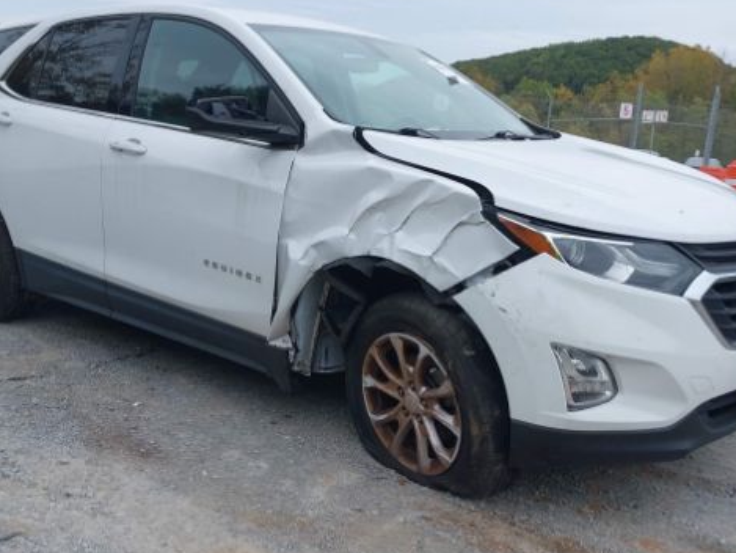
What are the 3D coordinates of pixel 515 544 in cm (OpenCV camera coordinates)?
(52, 95, 318)

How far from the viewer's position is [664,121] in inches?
1106

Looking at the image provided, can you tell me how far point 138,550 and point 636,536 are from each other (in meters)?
1.80

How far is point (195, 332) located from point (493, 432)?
1.63 meters

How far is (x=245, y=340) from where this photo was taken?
400cm

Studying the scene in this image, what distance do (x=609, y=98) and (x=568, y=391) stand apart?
33.8 meters

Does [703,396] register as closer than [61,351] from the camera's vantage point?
Yes

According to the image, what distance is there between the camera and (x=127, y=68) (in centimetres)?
461

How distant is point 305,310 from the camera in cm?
382

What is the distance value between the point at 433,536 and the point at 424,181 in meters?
1.29

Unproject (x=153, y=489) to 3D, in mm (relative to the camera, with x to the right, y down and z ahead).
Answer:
(-830, 821, 3388)

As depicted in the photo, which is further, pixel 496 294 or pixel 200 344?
pixel 200 344

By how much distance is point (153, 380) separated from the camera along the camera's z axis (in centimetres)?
465

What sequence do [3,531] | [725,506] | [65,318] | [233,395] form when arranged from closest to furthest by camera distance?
[3,531], [725,506], [233,395], [65,318]

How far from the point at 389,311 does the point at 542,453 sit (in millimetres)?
792

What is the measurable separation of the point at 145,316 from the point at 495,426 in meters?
2.02

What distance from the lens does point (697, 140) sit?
2945cm

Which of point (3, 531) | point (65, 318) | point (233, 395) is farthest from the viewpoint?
point (65, 318)

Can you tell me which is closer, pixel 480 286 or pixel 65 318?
pixel 480 286

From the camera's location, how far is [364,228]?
3523 mm

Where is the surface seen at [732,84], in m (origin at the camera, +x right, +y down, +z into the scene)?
(23.78, -12.55, 60.31)

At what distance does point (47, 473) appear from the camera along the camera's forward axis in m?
3.44

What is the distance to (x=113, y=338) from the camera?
17.6 ft
